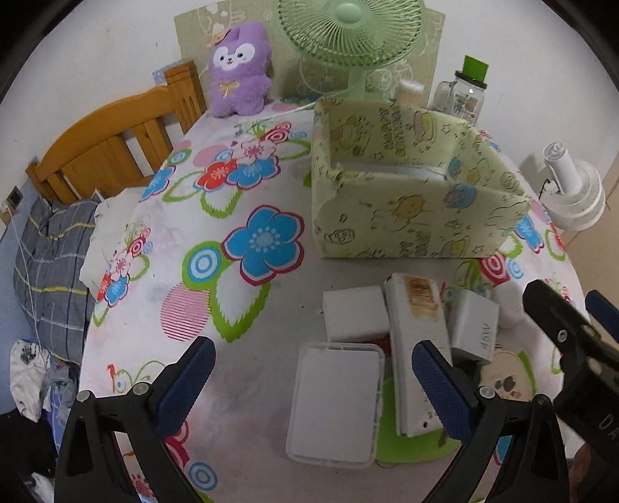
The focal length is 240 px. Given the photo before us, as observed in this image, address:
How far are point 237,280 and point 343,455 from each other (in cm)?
17.0

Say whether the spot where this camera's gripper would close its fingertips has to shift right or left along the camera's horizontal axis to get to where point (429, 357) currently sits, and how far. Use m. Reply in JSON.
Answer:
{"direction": "right", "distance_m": 0.053}

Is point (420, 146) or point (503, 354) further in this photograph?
point (420, 146)

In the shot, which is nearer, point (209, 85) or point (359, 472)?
point (359, 472)

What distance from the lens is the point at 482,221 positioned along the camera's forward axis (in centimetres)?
15.8

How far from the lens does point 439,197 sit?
0.138 meters

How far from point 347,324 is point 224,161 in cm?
29.3

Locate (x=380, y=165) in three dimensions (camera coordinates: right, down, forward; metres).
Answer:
(0.088, -0.136, 0.277)

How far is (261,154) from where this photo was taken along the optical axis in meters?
0.315

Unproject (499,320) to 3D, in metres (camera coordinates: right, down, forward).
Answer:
(0.189, 0.050, 0.181)

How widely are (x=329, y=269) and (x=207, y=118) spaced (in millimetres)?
460

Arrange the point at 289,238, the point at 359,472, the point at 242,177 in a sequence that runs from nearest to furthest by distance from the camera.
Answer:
the point at 359,472 < the point at 289,238 < the point at 242,177

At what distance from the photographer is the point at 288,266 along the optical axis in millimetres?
220

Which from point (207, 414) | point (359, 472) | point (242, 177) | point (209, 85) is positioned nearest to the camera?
point (359, 472)

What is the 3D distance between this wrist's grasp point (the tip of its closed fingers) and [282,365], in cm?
6.4

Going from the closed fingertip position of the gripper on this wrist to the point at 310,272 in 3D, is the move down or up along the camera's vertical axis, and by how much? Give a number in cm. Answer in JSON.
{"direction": "up", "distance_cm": 3.3}

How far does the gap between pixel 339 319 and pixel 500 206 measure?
0.159 m

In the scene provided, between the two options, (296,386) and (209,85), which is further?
(209,85)

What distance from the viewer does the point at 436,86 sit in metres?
0.395

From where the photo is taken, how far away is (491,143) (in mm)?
380

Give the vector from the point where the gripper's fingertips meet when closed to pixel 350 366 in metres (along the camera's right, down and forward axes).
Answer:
(0.025, 0.028, 0.015)

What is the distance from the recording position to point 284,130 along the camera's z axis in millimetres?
354

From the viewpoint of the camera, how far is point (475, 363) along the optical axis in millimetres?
156

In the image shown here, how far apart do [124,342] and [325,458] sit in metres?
0.214

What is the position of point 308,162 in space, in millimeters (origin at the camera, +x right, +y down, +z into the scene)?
(-6, -147, 301)

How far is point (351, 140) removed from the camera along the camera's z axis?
251 millimetres

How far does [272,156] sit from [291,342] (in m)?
0.259
